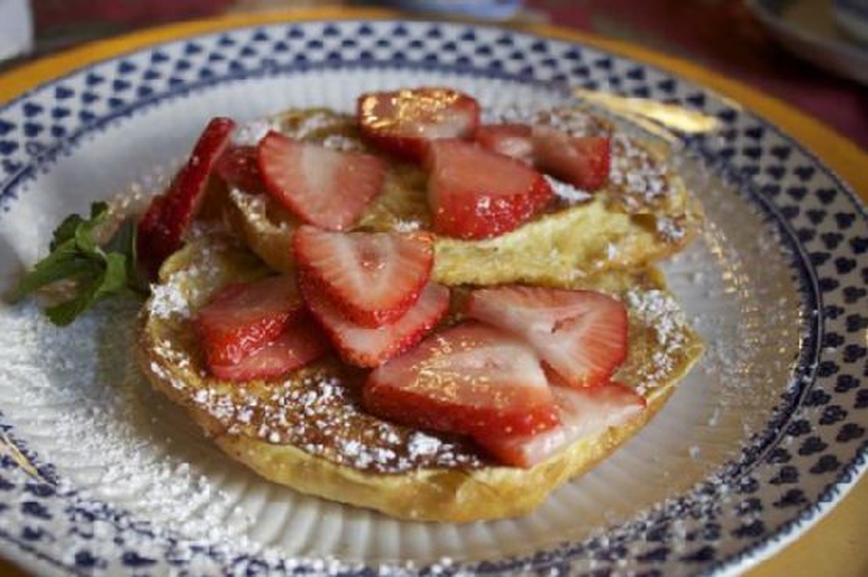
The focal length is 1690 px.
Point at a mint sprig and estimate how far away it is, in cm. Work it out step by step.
Pixel: (86, 265)
Edge pixels: (13, 301), (135, 236)
Size in the image = √((135 − 13)² + (301 − 236)²) = 138 px
Actual size ≈ 3.4 cm
Distance = focal length × actual size / size in the image = 1690 × 3.4 / 138 = 41.6 cm
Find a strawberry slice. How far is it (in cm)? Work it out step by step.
Pixel: (464, 385)
Edge pixels: (366, 382), (550, 389)
Size in the image = √((550 − 366)² + (389 − 382)²) = 184 px
Actual size ≈ 4.0 cm
Distance = focal length × actual size / size in the image = 1690 × 4.0 / 184 = 36.7 cm
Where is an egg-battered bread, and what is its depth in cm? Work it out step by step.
Pixel: (359, 442)
Edge pixels: (144, 371), (650, 414)
Size in the image = √((650 − 144)² + (414 − 371)²) = 508 px
Actual size ≈ 11.3 cm
Distance = focal length × actual size / size in the image = 1690 × 11.3 / 508 = 37.6 cm
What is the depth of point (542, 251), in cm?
42.6
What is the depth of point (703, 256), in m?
0.464
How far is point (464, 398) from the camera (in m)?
0.366
